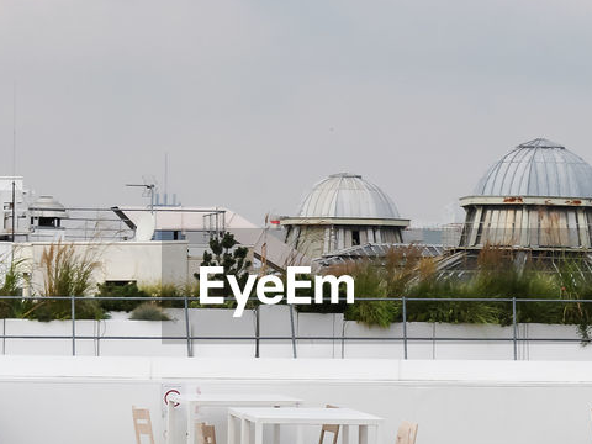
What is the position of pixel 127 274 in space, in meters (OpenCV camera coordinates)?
(-4.55, 1.42, 51.43)

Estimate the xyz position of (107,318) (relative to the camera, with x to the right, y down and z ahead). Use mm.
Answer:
(-2137, 1104, 21607)

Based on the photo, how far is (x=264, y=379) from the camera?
39.7ft

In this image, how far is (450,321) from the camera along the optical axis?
708 inches

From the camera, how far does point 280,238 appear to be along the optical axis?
6282 cm

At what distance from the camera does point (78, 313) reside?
18749 millimetres

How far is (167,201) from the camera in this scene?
62944 millimetres

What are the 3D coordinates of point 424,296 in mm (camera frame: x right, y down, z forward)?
(1240, 718, 18133)

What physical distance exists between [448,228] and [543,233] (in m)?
3.88

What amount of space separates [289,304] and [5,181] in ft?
129

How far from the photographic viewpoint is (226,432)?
11496mm

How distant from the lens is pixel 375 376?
11909 mm

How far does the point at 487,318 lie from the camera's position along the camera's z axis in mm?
17860

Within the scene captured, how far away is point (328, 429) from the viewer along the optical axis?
11727 millimetres

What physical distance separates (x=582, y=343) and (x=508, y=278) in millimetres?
1042
